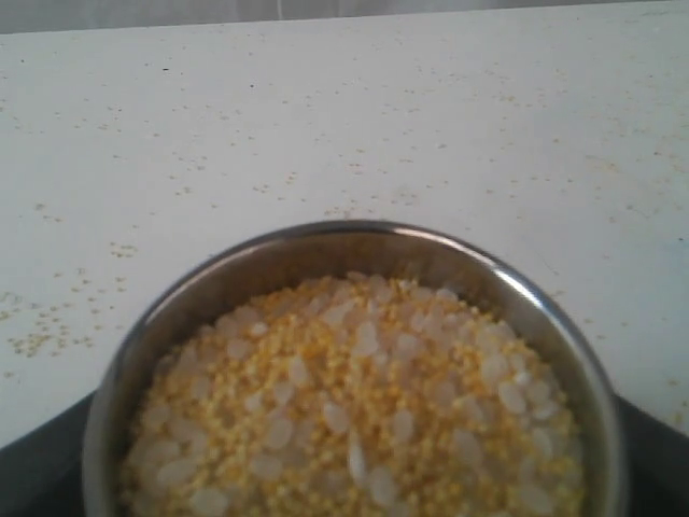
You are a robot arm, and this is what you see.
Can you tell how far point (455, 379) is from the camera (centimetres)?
Around 7.9 centimetres.

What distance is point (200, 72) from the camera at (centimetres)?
Around 32.6 centimetres.

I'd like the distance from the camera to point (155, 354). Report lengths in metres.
Around 0.084 metres.

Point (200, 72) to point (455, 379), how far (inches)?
Around 11.6 inches.

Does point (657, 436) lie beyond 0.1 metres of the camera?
No.

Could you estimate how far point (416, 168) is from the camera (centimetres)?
Around 24.4 centimetres.

